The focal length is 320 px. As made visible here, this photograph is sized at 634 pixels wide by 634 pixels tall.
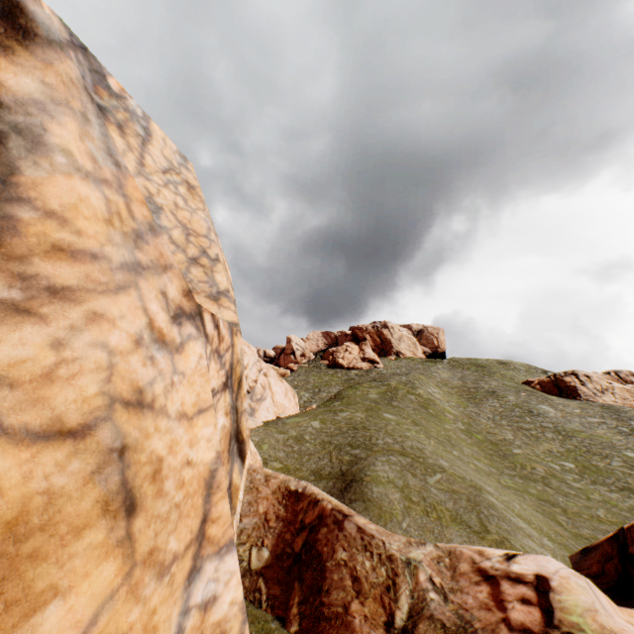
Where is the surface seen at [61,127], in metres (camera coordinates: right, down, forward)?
(-2.55, -1.90, 3.17)

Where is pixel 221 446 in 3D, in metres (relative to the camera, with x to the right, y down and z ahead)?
(-1.94, 2.63, 6.45)

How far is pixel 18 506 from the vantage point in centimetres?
249

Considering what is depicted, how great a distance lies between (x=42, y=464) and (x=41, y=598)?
104 centimetres

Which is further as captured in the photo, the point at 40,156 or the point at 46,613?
the point at 40,156

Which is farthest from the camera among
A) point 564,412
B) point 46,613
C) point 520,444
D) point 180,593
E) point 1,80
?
point 564,412

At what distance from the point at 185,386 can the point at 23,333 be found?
86.1 inches

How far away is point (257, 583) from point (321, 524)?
2637 mm

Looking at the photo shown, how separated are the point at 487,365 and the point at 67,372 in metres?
85.1

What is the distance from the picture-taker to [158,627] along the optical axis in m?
3.54

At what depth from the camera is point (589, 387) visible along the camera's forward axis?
168ft

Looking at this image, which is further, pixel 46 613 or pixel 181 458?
pixel 181 458

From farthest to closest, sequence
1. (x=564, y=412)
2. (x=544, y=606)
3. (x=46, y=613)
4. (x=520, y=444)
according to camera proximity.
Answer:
1. (x=564, y=412)
2. (x=520, y=444)
3. (x=544, y=606)
4. (x=46, y=613)

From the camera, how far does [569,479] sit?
2267 cm

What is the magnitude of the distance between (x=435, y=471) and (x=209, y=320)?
50.6 ft

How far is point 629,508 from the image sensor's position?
18.8 metres

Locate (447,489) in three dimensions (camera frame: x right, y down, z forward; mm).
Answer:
(6119, 8120, 14891)

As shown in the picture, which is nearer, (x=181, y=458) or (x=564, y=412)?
(x=181, y=458)

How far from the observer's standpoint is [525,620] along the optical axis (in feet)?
23.8

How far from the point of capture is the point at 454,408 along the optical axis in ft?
123

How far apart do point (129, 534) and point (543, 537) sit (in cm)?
1672

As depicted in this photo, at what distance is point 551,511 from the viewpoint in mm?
17266

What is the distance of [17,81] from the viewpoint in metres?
2.91
